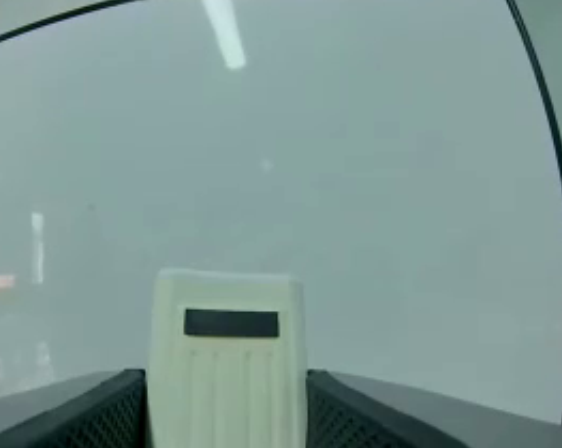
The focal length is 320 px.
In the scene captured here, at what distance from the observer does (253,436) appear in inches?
3.87

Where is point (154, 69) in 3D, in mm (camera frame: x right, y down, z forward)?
(-206, -260, 476)

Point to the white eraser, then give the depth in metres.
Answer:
(231,372), 0.103 metres

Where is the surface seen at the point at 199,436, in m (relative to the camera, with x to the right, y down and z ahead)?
(-0.025, 0.072, 0.095)

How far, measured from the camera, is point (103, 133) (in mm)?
466

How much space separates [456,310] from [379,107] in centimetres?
31.6

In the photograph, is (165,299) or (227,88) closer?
(165,299)

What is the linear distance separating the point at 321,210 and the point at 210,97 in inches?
9.59

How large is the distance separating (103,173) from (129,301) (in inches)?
8.13

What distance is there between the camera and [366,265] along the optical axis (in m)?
0.444

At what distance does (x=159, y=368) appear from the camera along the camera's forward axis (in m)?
0.099

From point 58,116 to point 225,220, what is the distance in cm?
36.3

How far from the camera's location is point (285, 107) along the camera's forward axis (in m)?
0.468

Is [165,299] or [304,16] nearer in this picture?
[165,299]

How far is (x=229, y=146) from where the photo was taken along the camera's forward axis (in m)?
0.462

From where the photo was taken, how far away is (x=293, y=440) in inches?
3.95

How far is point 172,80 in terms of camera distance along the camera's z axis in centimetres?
47.4
